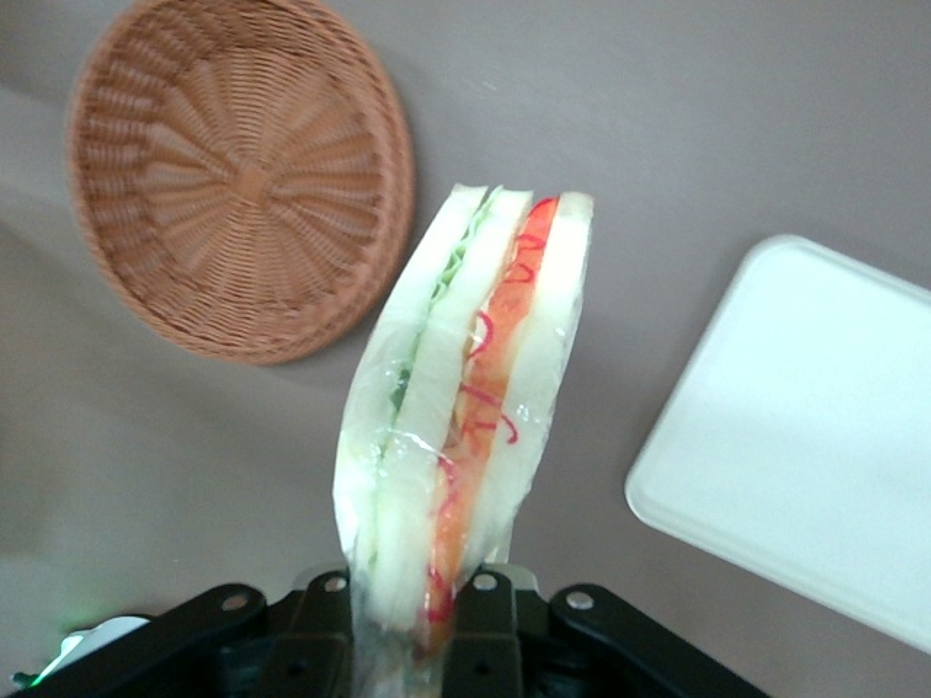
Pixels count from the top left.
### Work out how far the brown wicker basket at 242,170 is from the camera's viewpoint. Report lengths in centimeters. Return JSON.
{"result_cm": 47.8}

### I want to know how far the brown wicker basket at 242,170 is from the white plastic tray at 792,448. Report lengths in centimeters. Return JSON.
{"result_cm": 52.2}

